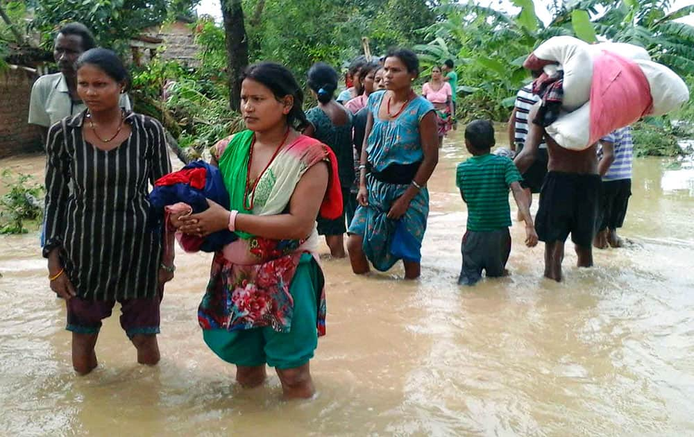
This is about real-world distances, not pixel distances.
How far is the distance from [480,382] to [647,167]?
324 inches

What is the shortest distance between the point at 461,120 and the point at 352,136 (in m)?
13.0

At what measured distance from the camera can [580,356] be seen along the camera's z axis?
3.64m

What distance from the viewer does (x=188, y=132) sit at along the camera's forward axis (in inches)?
543

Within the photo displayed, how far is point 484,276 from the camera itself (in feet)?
17.0

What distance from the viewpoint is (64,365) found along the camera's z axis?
356 cm

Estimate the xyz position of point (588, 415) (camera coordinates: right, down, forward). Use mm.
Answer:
(1017, 832, 2957)

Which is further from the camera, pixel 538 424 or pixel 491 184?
pixel 491 184

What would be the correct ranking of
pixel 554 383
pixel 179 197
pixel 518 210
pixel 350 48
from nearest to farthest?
pixel 179 197
pixel 554 383
pixel 518 210
pixel 350 48

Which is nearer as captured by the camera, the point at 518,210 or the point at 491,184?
the point at 491,184

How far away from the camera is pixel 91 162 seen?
10.0 ft

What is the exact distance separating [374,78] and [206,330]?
3.92 metres

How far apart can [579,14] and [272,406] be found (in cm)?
954

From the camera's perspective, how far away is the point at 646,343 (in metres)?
3.83

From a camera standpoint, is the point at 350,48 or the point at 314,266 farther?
the point at 350,48

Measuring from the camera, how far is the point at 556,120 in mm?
4602

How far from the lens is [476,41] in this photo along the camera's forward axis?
17219 mm

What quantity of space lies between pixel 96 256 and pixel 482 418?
1814 mm

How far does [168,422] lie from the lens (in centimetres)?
294

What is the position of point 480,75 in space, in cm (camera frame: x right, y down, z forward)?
(344, -368, 1808)

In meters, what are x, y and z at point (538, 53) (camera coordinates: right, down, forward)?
(1.31, -1.13, 4.79)

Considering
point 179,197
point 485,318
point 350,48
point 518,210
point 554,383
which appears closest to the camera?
point 179,197

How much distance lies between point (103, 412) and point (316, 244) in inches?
46.1
